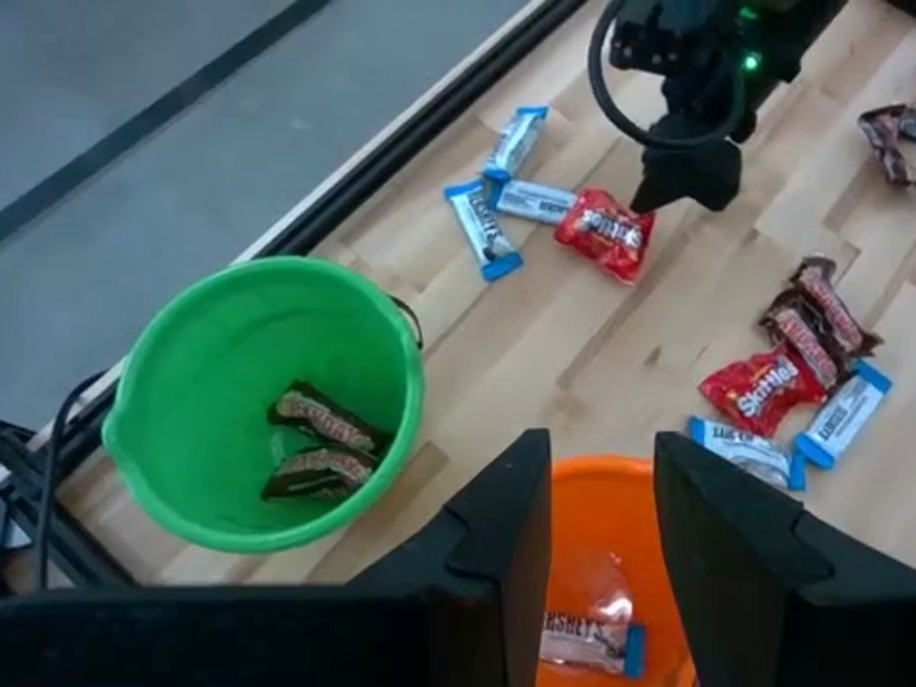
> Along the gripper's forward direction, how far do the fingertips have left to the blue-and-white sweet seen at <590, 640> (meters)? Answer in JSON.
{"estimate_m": 0.222}
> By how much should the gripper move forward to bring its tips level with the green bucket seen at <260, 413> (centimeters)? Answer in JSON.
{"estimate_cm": 30.4}
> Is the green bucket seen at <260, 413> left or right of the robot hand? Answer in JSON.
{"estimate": "left"}
